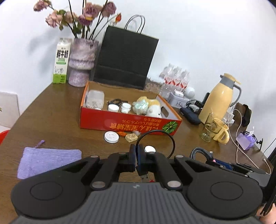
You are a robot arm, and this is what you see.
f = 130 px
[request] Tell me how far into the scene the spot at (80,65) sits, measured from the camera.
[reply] Roughly 51.9 centimetres from the viewpoint.
